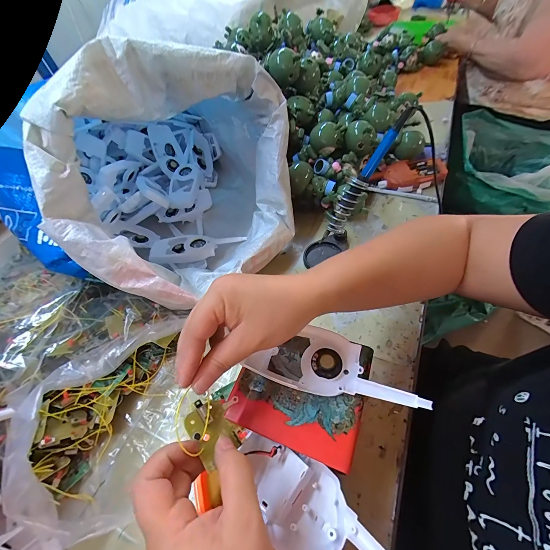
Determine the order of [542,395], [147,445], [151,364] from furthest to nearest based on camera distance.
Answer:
[151,364], [147,445], [542,395]

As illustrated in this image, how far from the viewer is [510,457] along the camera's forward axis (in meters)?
0.207

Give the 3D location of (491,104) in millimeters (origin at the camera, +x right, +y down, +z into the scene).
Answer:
(656, -517, 826)

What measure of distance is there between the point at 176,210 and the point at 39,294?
263 millimetres

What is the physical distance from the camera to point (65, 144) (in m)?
0.290

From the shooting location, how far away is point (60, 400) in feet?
1.035

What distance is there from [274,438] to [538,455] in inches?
7.43

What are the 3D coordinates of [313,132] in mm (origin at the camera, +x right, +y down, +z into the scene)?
(70, -256, 489)

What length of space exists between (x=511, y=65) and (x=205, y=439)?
1.110m

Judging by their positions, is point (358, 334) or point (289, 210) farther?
point (289, 210)

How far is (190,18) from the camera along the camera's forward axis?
760mm

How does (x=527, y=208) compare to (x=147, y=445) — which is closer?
(x=147, y=445)

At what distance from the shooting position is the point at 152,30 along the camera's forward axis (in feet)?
2.499

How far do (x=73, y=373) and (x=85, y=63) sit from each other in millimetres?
326

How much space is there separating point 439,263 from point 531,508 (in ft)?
0.624

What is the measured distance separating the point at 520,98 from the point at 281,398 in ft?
3.529

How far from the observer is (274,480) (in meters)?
0.223

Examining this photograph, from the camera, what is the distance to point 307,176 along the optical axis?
484mm

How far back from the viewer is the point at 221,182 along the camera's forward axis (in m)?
0.678

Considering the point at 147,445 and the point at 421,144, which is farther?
the point at 421,144

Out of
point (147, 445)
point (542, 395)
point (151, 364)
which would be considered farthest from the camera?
point (151, 364)

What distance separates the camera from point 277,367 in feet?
0.873

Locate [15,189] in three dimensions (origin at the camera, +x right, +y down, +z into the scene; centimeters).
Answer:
(-33.5, -11.1, 35.1)
